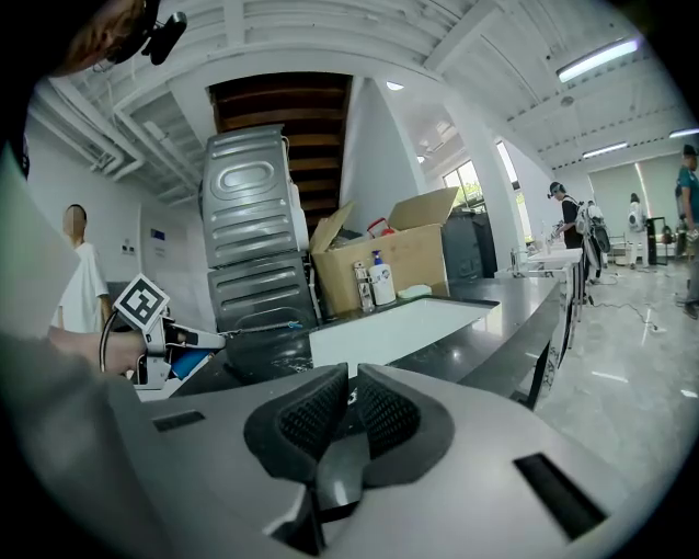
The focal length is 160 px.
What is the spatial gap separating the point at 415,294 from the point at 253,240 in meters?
0.819

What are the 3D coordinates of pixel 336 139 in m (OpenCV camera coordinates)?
(-0.154, -1.663, 1.628)

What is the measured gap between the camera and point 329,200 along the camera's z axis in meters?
2.305

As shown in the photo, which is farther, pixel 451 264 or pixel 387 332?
pixel 451 264

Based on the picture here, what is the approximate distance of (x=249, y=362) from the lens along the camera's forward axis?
0.305 m

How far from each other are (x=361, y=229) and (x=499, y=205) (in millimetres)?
1529

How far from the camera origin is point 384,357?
0.264 m

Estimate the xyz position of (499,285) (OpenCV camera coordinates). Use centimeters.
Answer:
(54.7, 2.2, 48.3)

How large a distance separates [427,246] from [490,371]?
64.1 cm

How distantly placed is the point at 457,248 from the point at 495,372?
4.552 feet

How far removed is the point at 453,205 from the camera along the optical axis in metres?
0.728

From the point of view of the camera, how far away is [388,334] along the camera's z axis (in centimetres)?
36.0

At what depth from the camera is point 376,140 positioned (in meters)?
1.287

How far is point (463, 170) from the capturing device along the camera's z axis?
2.375 m

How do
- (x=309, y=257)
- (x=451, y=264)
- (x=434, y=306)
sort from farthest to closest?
(x=451, y=264) → (x=309, y=257) → (x=434, y=306)

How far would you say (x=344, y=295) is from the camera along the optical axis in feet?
2.203

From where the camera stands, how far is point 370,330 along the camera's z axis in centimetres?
41.7

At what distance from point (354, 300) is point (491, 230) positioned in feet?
5.921

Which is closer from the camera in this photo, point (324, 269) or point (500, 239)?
point (324, 269)

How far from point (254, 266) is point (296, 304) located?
293 millimetres

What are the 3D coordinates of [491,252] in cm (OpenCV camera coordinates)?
(154.2, -29.4, 146.5)

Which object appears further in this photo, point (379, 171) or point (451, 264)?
point (379, 171)

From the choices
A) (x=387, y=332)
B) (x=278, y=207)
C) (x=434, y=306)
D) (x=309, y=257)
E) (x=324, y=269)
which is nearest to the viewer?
(x=387, y=332)
